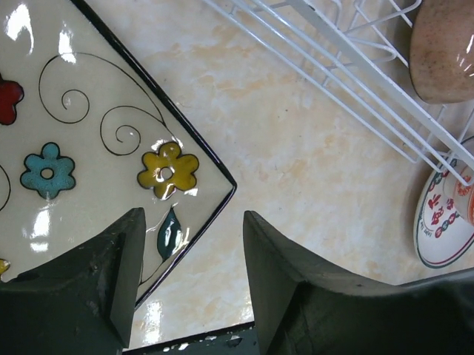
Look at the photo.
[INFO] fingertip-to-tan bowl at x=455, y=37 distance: 0.307 meters.
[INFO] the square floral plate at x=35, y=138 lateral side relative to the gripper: Left.
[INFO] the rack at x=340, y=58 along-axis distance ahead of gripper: 0.210 meters.
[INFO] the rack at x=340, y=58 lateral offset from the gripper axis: 0.146 meters right.
